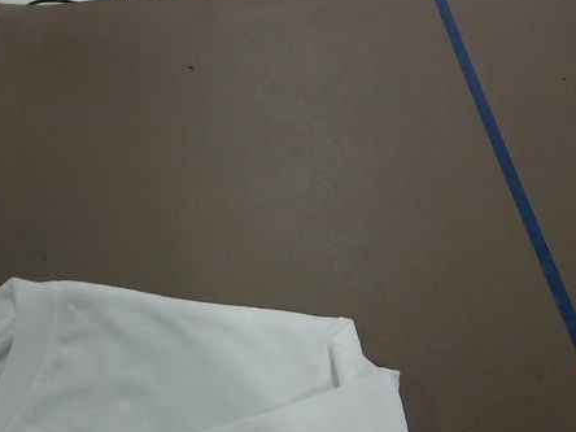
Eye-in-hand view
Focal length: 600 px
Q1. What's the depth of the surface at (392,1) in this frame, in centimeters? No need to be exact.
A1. 50 cm.

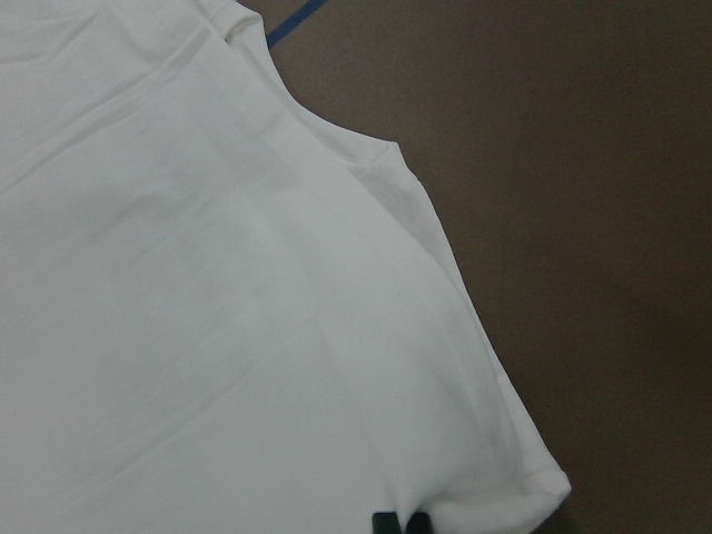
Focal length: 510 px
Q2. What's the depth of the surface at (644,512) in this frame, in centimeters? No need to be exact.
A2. 24 cm.

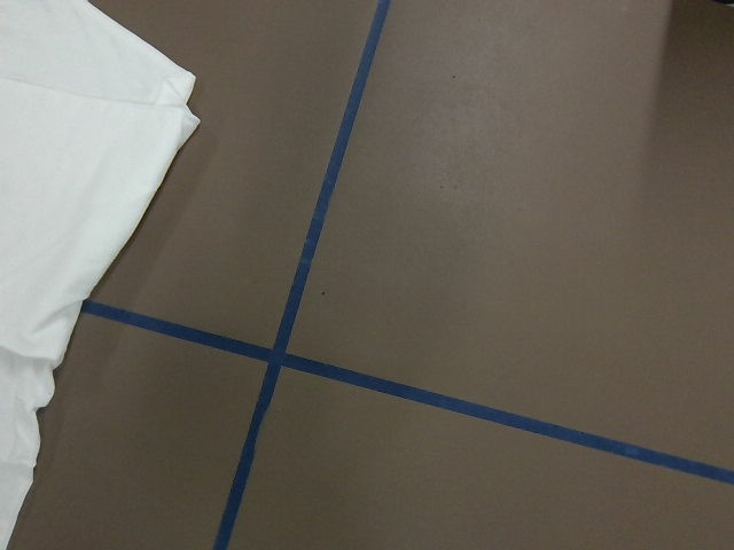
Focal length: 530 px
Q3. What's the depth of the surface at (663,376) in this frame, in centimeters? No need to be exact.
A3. 41 cm.

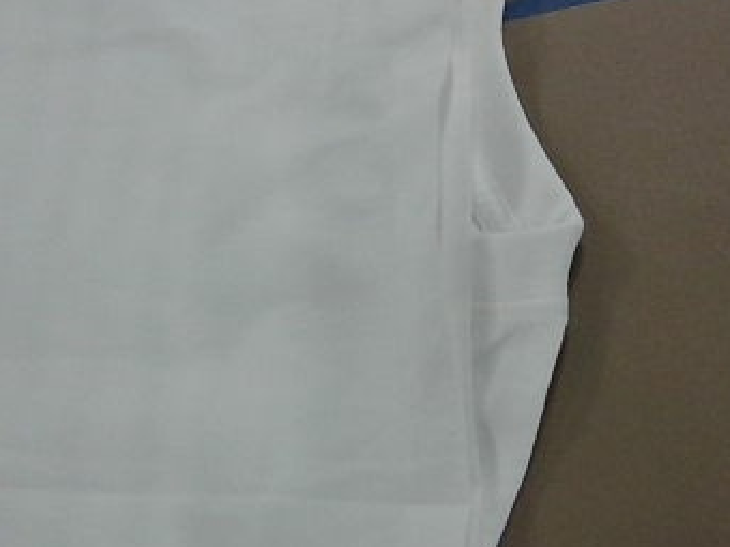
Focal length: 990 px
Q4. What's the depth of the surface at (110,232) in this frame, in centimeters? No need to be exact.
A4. 34 cm.

